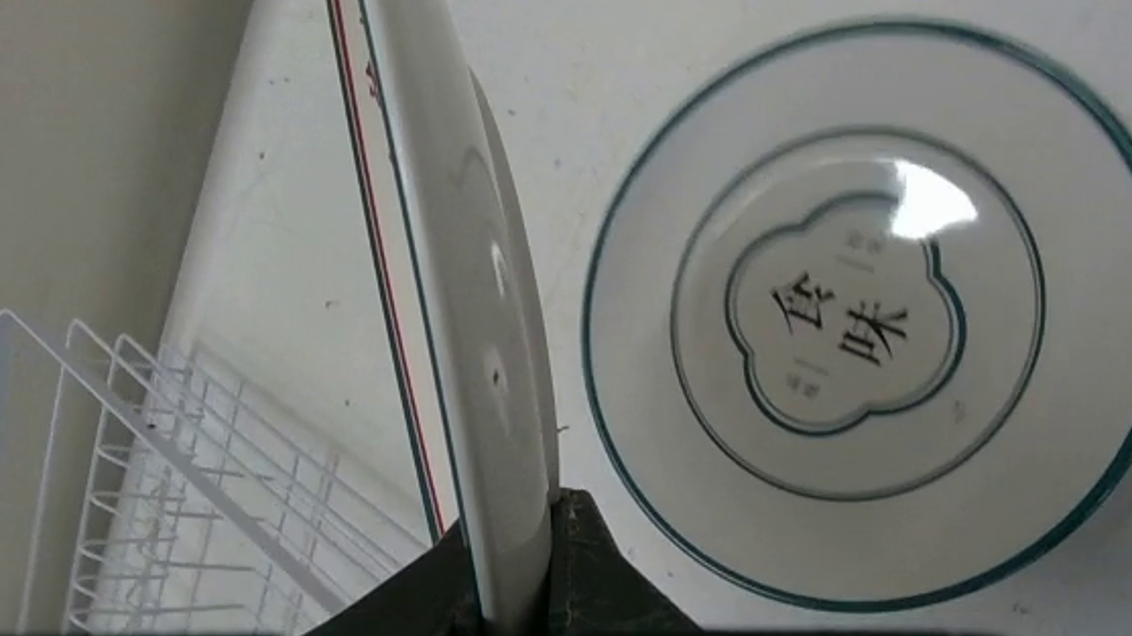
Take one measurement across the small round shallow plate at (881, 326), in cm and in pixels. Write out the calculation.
True size: about 19.8 cm
Opposite edges: (882, 23), (882, 608)
Size in the image = 608 - 23 = 585 px
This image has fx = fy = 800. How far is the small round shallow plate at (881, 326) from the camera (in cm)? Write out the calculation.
Depth = focal length * true size / size in the image = 800 * 19.8 / 585 = 27.1 cm
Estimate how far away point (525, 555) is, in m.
0.115
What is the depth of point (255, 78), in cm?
50.9
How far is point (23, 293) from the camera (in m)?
0.537
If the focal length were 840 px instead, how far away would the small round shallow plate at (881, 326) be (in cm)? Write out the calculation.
Depth = focal length * true size / size in the image = 840 * 19.8 / 585 = 28.4 cm
